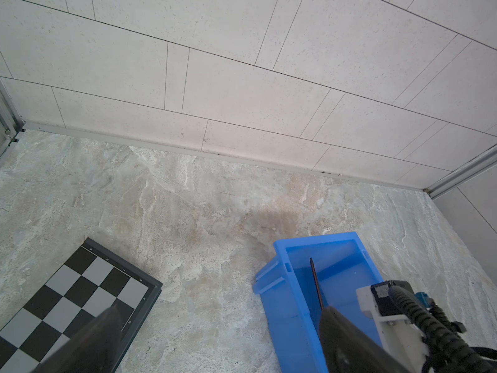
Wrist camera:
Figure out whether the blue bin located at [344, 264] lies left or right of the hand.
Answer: Right!
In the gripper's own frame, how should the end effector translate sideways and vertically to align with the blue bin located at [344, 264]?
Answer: Move the gripper 7.9 inches to the right and 6.6 inches down.
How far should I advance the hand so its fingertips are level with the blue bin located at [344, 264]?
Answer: That'd be 7.7 inches.
